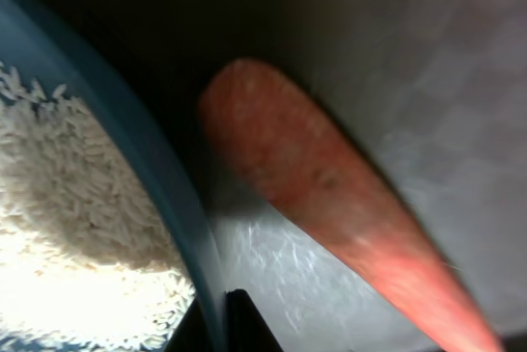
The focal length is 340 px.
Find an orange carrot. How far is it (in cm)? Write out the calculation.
Pixel: (274, 136)
Opposite edges: (331, 251), (390, 192)
Apparent span = √((390 − 331)² + (251 − 192)²) = 83 px
True span ≈ 2.6 cm
Depth = focal length × true span / apparent span = 340 × 2.6 / 83 = 10.7 cm
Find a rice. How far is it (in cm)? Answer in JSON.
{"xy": [39, 263], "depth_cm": 13.0}
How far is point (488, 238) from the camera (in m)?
0.114
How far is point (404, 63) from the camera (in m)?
0.099
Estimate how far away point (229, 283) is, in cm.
13.2
